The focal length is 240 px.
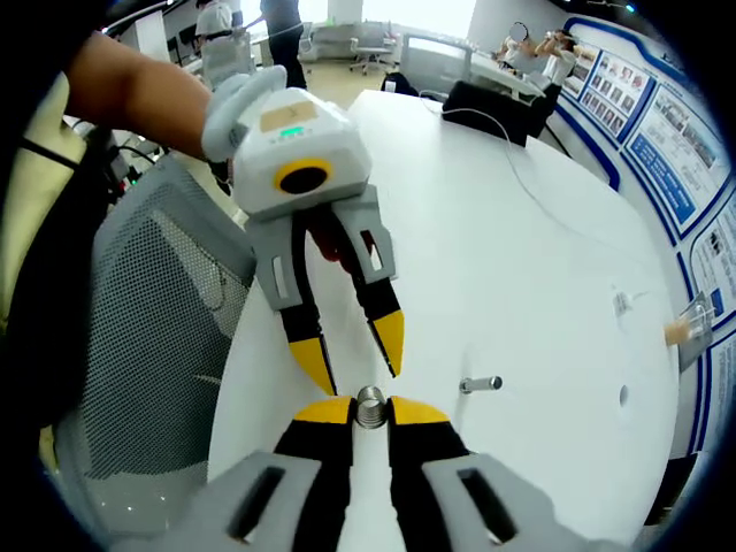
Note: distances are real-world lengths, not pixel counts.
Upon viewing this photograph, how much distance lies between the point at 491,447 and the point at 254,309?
0.293 m

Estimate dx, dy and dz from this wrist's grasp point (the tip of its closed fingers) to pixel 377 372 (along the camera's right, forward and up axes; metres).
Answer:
(0.001, 0.095, -0.022)

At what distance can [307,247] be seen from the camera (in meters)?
0.273

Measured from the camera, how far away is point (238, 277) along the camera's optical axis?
10.21 inches

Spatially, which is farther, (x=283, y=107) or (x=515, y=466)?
(x=515, y=466)

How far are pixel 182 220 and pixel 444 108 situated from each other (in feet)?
1.853

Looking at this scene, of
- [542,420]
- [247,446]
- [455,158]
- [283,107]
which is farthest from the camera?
[455,158]

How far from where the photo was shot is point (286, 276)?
14.3cm

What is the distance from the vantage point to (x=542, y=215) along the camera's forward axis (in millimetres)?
343

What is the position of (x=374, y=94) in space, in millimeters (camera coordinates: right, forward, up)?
(6, 497, 497)

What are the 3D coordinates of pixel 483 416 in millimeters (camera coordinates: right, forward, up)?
(115, 205, -138)

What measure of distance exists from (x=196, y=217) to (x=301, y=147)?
0.170 metres

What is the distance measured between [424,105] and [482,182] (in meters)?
0.319

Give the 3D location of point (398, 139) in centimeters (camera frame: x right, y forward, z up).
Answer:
(4.9, 39.1, 26.7)

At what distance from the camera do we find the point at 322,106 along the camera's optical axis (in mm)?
87

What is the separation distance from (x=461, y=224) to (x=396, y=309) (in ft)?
0.684

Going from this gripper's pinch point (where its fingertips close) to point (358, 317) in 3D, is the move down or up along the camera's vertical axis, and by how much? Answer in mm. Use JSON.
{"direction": "up", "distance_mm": 28}

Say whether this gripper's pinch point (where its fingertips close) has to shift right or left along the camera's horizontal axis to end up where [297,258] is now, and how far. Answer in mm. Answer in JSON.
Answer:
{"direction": "left", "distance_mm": 52}

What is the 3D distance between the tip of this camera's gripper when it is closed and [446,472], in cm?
7.9

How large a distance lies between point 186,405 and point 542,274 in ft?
1.662

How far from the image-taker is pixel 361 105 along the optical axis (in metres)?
0.457

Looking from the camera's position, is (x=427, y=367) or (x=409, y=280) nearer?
(x=427, y=367)

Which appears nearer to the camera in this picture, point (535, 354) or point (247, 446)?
point (247, 446)

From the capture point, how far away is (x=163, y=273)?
17.3cm

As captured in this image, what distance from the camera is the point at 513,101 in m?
0.352

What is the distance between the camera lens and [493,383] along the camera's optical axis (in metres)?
0.165

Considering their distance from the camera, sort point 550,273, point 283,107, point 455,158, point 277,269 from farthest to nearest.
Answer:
point 455,158
point 550,273
point 277,269
point 283,107
